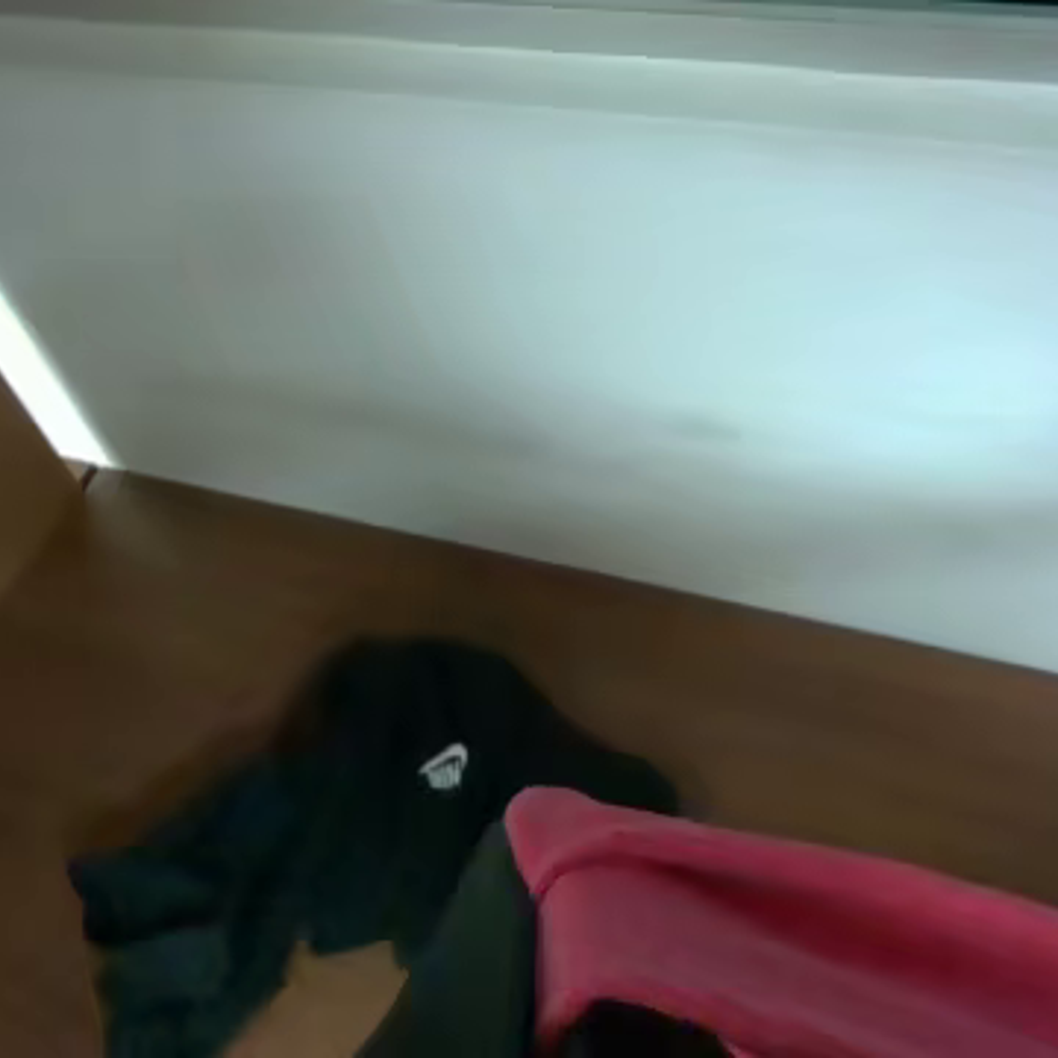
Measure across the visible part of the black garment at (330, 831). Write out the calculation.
Physical size ~ 28.7 cm
Endpoints: (107, 959), (551, 705)
Size in pixels = sqrt((551 - 107)**2 + (959 - 705)**2) = 512 px
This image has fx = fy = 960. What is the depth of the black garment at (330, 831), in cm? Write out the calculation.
Distance from the camera = focal length * physical size / size in pixels = 960 * 28.7 / 512 = 53.8 cm
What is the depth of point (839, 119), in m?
0.383
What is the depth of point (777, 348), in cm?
48.4
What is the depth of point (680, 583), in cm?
68.2
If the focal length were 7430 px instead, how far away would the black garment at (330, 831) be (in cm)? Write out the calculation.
Distance from the camera = focal length * physical size / size in pixels = 7430 * 28.7 / 512 = 416.5 cm
